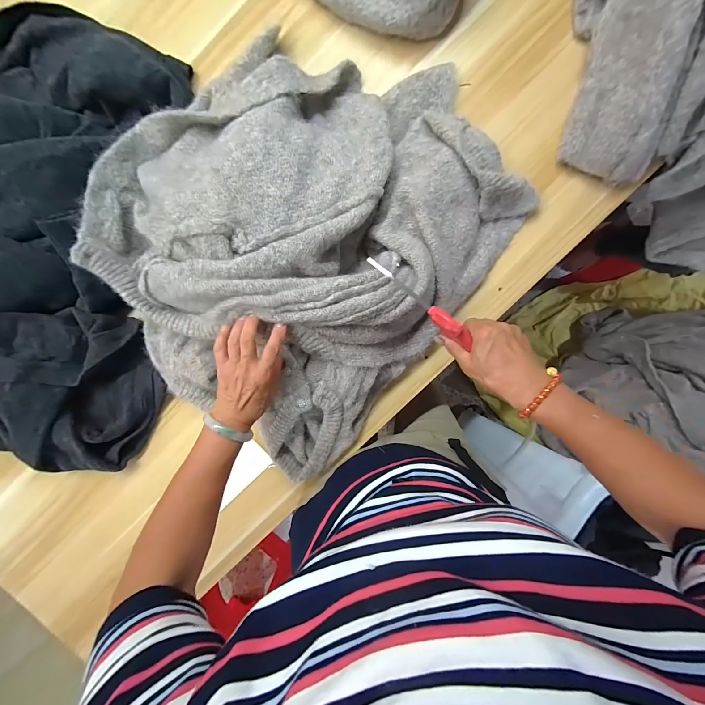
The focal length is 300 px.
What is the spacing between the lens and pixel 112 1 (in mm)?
507

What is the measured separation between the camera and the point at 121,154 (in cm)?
44.8

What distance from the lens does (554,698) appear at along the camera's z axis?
13.7 centimetres

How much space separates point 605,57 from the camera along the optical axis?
0.45 meters

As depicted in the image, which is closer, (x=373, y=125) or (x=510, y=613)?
(x=510, y=613)

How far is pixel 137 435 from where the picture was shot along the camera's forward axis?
21.27 inches

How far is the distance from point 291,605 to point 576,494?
50.9 cm

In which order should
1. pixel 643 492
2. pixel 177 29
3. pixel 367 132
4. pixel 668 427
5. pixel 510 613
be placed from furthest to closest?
pixel 668 427
pixel 177 29
pixel 367 132
pixel 643 492
pixel 510 613

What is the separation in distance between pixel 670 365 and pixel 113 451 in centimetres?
158.2

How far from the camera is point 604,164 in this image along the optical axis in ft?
1.60

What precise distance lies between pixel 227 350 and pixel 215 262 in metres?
0.12

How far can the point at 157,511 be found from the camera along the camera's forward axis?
13.10 inches

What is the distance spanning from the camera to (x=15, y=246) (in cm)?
42.5

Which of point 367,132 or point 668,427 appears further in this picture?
point 668,427

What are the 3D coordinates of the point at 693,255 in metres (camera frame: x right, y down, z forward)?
(0.748, -0.212, 0.658)

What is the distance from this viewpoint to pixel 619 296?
1152 mm

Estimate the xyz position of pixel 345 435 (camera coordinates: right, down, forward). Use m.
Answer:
(-0.013, 0.149, 0.535)

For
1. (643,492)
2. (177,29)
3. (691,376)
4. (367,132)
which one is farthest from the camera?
(691,376)

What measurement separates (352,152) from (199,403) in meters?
0.47

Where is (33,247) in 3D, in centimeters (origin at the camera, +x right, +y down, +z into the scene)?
(-46.4, -15.3, 43.7)

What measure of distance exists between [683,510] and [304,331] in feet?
1.43

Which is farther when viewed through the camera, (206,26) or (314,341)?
(206,26)

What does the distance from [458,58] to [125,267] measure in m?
0.65
